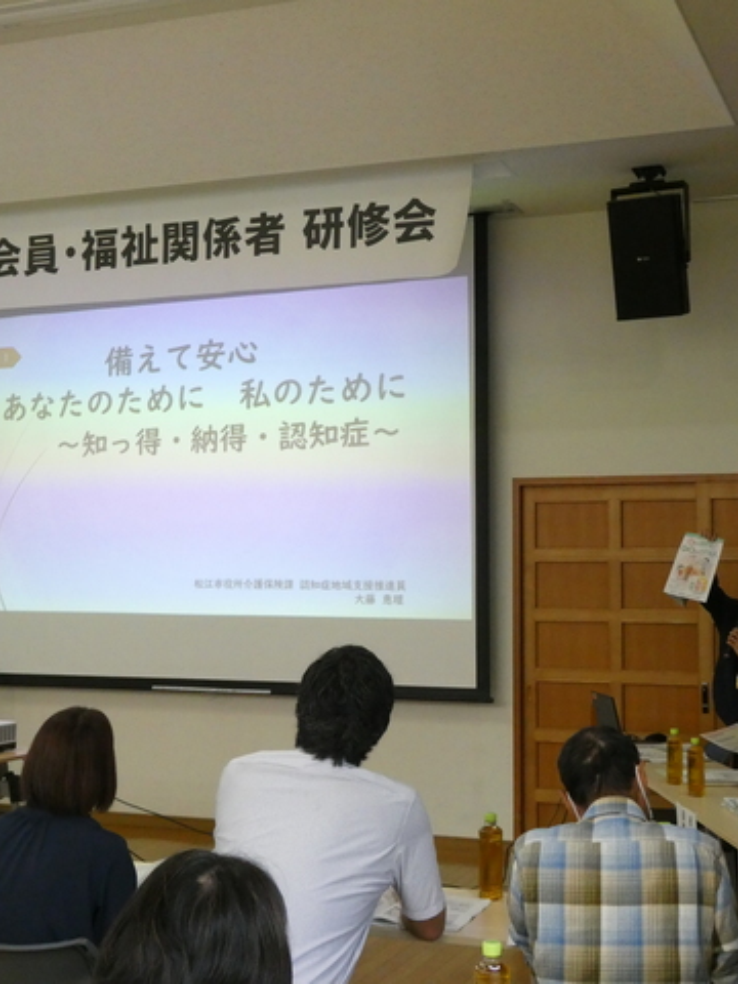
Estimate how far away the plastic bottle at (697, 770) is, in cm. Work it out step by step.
Endpoints: (696, 736), (695, 797)
Actual size: about 22.8 cm
Apparent size = sqrt((696 - 695)^2 + (797 - 736)^2) = 61 px
Focal length: about 1400 px
Distance = focal length * actual size / apparent size = 1400 * 22.8 / 61 = 523.3 cm
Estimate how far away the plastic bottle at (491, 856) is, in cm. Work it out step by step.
Endpoints: (490, 812), (492, 900)
Actual size: about 22.7 cm
Apparent size = sqrt((492 - 490)^2 + (900 - 812)^2) = 88 px
Distance = focal length * actual size / apparent size = 1400 * 22.7 / 88 = 361.1 cm
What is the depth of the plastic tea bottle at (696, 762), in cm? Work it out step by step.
Endpoints: (695, 736), (696, 797)
Actual size: about 22.7 cm
Apparent size = sqrt((696 - 695)^2 + (797 - 736)^2) = 61 px
Distance = focal length * actual size / apparent size = 1400 * 22.7 / 61 = 521.0 cm
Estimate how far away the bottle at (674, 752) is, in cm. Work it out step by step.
Endpoints: (675, 727), (674, 785)
Actual size: about 22.8 cm
Apparent size = sqrt((675 - 674)^2 + (785 - 727)^2) = 58 px
Distance = focal length * actual size / apparent size = 1400 * 22.8 / 58 = 550.3 cm
